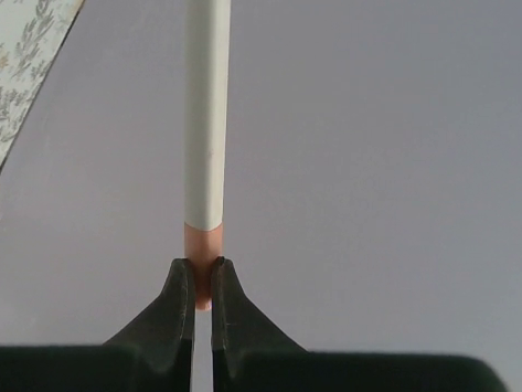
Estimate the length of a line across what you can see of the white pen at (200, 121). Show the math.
Actual span ≈ 1.1 cm
Opposite edges: (185, 121), (225, 122)
Apparent span = sqrt((225 - 185)^2 + (122 - 121)^2) = 40 px
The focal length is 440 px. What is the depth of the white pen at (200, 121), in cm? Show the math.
Distance from the camera = focal length * actual span / apparent span = 440 * 1.1 / 40 = 12.1 cm
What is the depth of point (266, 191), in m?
0.467
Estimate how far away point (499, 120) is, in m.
0.408
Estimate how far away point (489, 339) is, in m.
0.462
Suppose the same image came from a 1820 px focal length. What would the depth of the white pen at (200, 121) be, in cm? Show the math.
Distance from the camera = focal length * actual span / apparent span = 1820 * 1.1 / 40 = 50.1 cm
